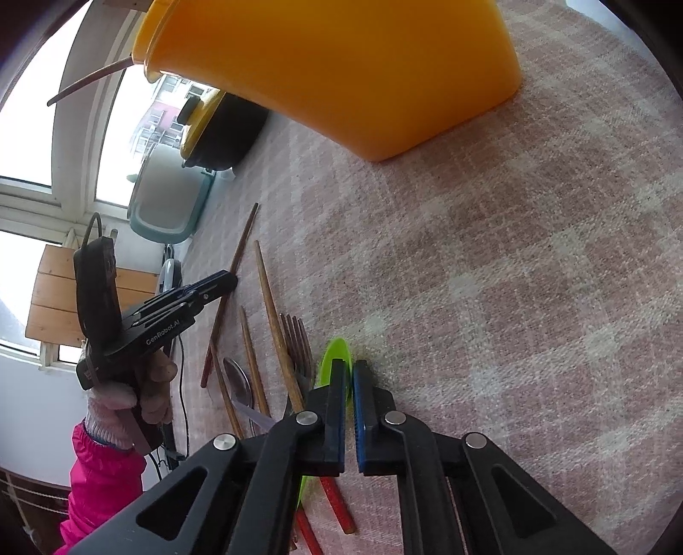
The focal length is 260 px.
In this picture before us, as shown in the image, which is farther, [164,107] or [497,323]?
[164,107]

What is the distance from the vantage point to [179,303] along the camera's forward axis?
0.625ft

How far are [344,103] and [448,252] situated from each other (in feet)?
0.261

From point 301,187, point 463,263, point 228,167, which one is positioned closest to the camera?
point 463,263

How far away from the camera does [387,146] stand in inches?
4.80

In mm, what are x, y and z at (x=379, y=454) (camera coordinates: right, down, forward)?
(10, 46, 67)

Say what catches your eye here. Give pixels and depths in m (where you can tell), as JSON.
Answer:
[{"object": "yellow container", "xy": [342, 68]}, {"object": "lime-green plastic spoon", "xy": [339, 348], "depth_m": 0.129}, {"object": "pink sleeve", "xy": [103, 474]}, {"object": "fork", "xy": [299, 342], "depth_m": 0.158}]

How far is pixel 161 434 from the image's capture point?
19.5 cm

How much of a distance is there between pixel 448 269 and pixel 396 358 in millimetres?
46

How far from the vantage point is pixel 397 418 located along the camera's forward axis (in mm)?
78

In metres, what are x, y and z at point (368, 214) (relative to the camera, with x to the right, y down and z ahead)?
(0.013, -0.045, 0.140)

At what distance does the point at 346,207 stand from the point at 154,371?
21.3 cm

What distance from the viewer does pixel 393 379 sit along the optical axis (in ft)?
0.374

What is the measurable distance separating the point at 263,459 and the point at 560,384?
99 mm

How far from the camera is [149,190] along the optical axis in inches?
13.62

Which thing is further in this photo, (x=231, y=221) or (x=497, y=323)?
(x=231, y=221)

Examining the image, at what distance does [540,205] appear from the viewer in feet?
0.256

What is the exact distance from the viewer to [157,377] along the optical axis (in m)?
0.186
